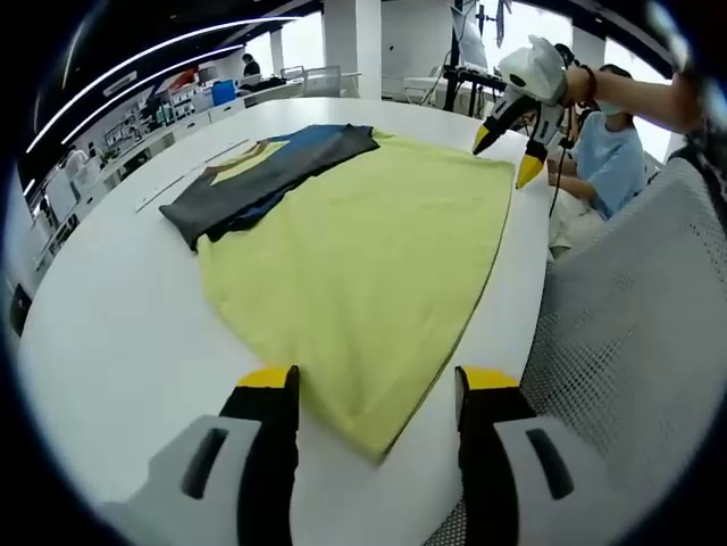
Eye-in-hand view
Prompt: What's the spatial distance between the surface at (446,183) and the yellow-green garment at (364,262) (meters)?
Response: Roughly 0.151 meters in a straight line.

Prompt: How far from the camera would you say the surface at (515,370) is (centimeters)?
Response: That's 11.7 centimeters.

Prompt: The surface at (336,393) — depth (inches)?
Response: Roughly 4.4 inches.

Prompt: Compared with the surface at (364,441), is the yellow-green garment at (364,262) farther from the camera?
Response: yep

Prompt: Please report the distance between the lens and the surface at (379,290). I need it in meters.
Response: Looks like 0.158 meters.

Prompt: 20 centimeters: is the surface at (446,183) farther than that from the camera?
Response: yep

